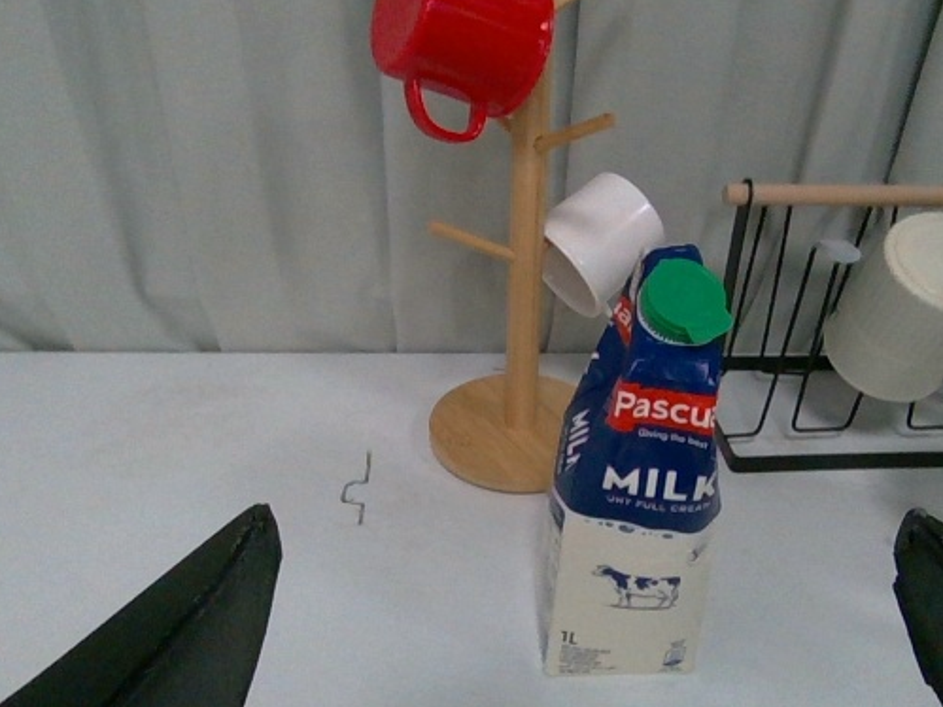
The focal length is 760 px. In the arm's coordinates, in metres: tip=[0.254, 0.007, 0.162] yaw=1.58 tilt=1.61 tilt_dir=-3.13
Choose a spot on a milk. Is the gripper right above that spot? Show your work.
Milk: pixel (634, 458)
Going straight down, the gripper lands: below the picture
Offset right in the picture ≈ 0.043 m
Offset up in the picture ≈ 0.155 m
Picture right, in the arm's axes = (cos(yaw), sin(yaw)) = (cos(1.58), sin(1.58)) = (-0.009, 1.000)
Picture up, in the arm's axes = (-sin(yaw), cos(yaw)) = (-1.000, -0.009)
Move = offset right × picture right + offset up × picture up = 0.043 × (-0.009, 1.000) + 0.155 × (-1.000, -0.009) = (-0.155, 0.042) m
New position = tip + move = (0.254, 0.007) + (-0.155, 0.042) = (0.099, 0.049) m
Length of the move = √((-0.155)² + 0.042²) = 0.161 m
Lined up (within 0.02 m)? 0.161 ≥ 0.02, so no
